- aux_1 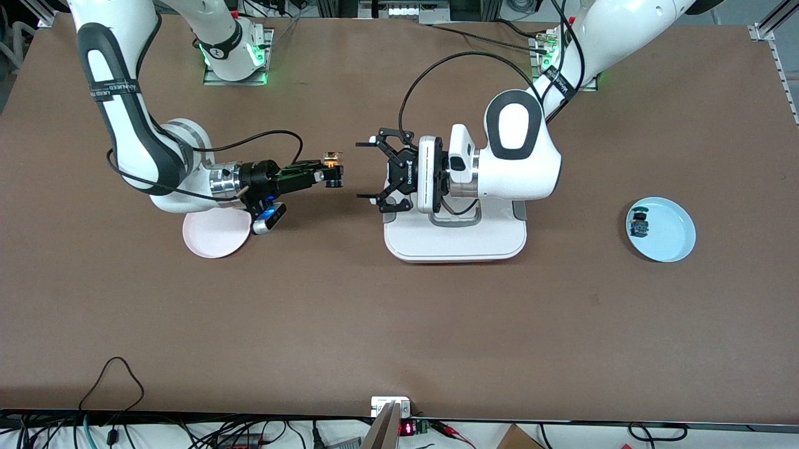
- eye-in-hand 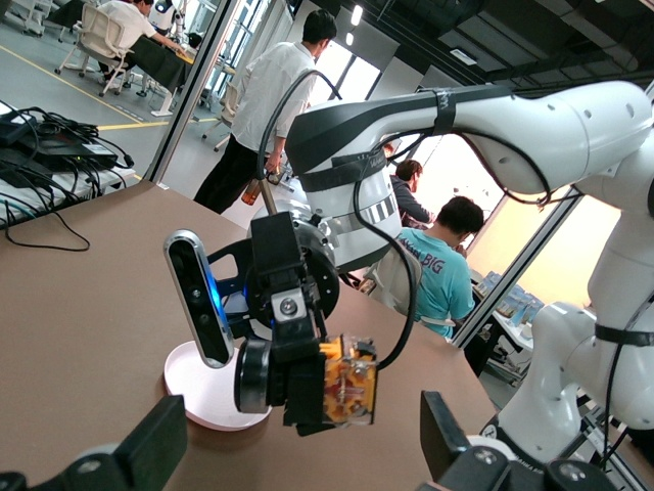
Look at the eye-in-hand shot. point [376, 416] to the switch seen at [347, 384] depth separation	49.6 centimetres.
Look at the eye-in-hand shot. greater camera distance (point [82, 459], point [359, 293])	Point [359, 293].
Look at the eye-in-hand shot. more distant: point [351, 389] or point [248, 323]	Point [248, 323].
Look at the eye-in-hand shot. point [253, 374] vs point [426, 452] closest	Point [426, 452].
